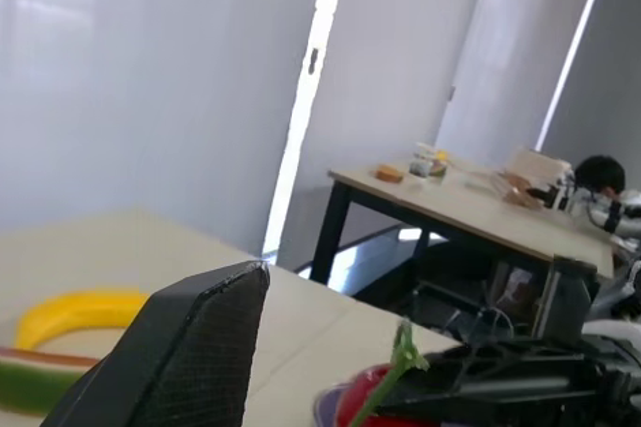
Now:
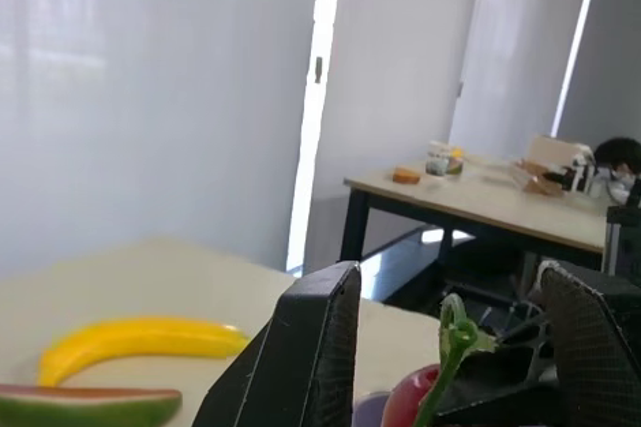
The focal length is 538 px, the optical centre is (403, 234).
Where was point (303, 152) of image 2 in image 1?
[290, 139]
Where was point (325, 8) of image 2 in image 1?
[326, 1]
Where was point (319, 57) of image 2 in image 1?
[315, 48]
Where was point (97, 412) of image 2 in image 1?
[71, 379]
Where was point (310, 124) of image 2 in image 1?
[300, 114]
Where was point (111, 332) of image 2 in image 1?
[88, 302]
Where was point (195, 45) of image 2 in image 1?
[194, 25]
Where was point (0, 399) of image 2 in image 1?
out of view
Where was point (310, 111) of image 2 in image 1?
[301, 100]
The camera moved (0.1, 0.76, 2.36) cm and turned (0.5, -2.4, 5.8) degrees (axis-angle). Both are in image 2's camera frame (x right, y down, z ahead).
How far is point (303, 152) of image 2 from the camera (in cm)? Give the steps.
In image 1: (290, 139)
Lens distortion: small
With the camera's turn undone = (290, 139) rotated by (-0.5, 2.4, -5.8) degrees = (305, 155)
Disparity in y = 155 − 152 = 3 px, too small to triangulate
Estimated depth ≈ 134.2 cm
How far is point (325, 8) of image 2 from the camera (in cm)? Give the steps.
In image 1: (326, 1)
Lens distortion: small
With the camera's turn undone = (326, 1) rotated by (-0.5, 2.4, -5.8) degrees = (326, 16)
Disparity in y = 16 − 8 = 8 px, too small to triangulate
Estimated depth ≈ 128.6 cm
